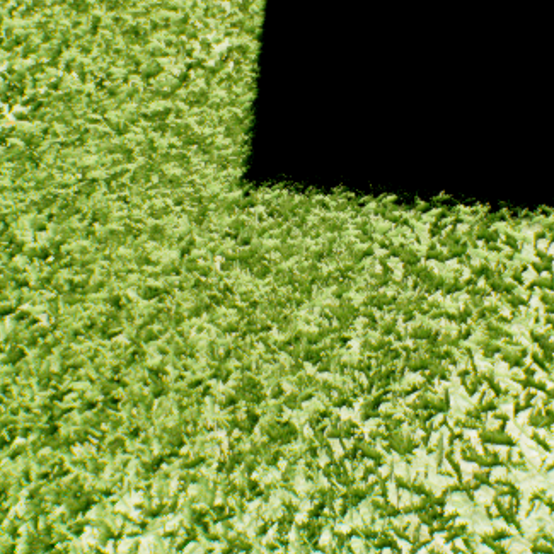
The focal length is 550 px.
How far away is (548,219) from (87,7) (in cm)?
520

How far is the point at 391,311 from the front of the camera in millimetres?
2914

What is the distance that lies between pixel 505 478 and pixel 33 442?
6.91ft

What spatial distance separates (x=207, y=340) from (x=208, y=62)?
2871 millimetres

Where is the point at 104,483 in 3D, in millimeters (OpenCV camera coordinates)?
(-729, 856, 2709)

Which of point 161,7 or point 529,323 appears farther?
point 161,7

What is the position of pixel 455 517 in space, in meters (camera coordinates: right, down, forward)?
(0.73, 0.93, 2.33)

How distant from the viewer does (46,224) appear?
3.73 meters

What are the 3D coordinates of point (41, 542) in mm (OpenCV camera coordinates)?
(-928, 1029, 2590)

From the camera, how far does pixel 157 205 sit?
364 centimetres

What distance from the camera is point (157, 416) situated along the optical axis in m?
2.83

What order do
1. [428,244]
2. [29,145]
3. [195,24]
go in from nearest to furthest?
[428,244] < [29,145] < [195,24]

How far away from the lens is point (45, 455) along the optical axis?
287 centimetres

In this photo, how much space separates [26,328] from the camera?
3.32 meters

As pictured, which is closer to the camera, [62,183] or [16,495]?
[16,495]

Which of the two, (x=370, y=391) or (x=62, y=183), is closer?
(x=370, y=391)

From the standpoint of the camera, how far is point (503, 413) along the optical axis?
2474mm

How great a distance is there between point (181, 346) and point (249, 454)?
69 centimetres

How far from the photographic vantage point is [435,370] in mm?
2638

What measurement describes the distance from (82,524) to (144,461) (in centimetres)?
32

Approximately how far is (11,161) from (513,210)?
3675 millimetres

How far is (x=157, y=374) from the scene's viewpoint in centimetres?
296

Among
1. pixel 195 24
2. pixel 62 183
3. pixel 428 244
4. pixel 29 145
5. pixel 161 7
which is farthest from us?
pixel 161 7
